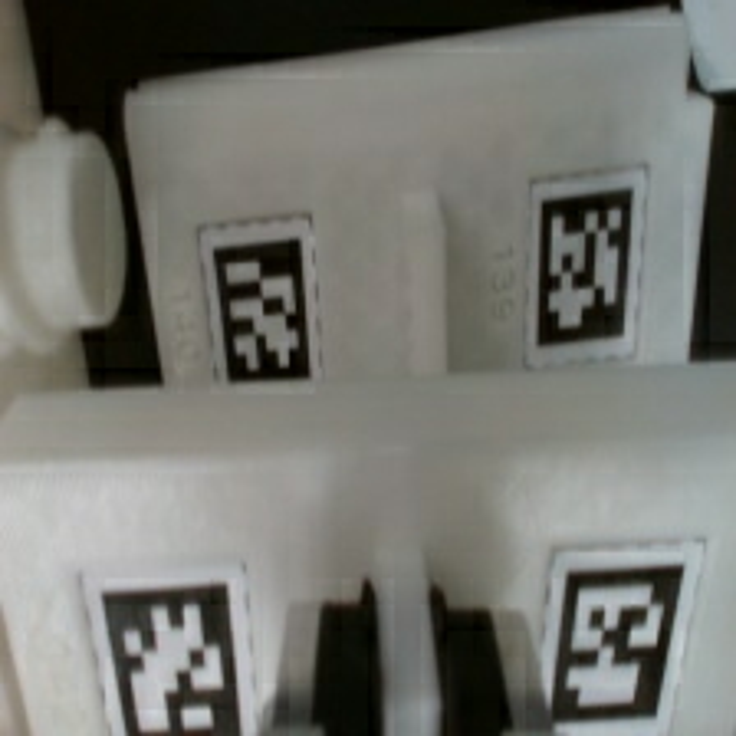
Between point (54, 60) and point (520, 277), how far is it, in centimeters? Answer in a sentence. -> Point (54, 60) lies at a distance from point (520, 277) of about 11.1 cm.
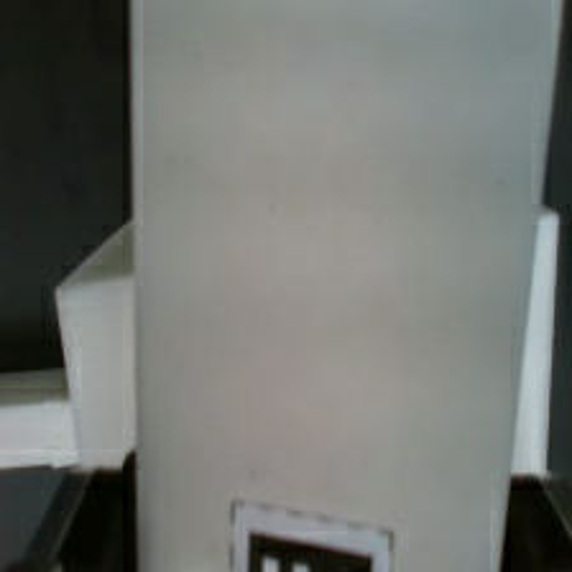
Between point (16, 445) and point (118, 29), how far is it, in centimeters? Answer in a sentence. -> Point (16, 445) lies at a distance from point (118, 29) of about 14.2 cm.
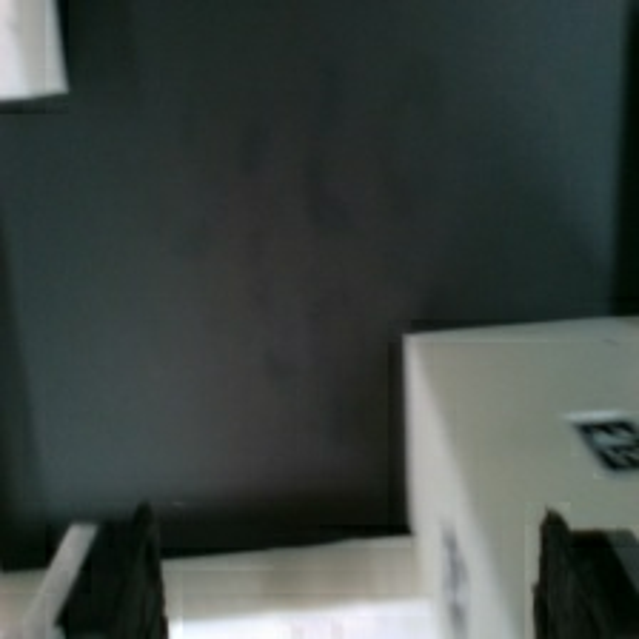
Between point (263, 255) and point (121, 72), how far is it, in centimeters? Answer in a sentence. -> Point (263, 255) lies at a distance from point (121, 72) of about 7.9 cm.
